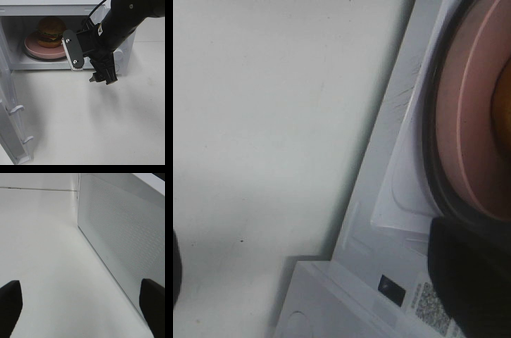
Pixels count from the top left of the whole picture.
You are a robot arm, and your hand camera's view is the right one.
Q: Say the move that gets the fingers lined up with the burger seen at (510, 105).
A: 7.0 inches right and 0.3 inches up
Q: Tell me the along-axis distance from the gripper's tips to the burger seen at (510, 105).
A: 7.2 inches
